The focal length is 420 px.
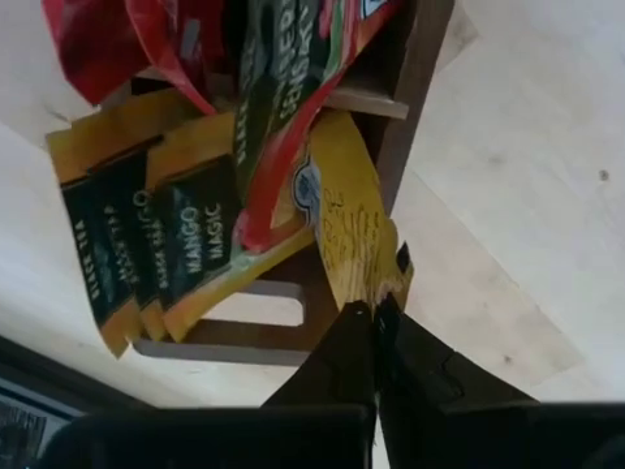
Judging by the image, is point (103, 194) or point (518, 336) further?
point (518, 336)

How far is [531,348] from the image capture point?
0.773 ft

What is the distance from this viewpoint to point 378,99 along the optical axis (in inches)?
3.93

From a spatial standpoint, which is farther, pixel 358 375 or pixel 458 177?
pixel 458 177

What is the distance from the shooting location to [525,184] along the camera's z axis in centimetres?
17.1

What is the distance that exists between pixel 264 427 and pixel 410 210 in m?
0.151

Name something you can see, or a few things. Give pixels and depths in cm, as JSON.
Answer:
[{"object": "yellow sachet", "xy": [353, 235], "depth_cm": 9.8}]

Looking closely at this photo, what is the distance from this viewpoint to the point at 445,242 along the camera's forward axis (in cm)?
18.7

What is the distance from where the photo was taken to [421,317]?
215 mm

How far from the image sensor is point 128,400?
24.2 centimetres

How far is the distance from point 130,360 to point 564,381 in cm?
25.7

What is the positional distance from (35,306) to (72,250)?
0.042 metres

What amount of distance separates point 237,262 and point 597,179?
155 millimetres

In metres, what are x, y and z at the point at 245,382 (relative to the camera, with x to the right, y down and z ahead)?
(-0.038, 0.085, 0.242)

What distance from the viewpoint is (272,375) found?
239 millimetres

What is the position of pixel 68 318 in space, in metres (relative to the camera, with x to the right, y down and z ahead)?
(-0.117, 0.040, 0.205)

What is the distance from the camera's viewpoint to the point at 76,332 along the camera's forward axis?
0.211 metres

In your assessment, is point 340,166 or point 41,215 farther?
point 41,215
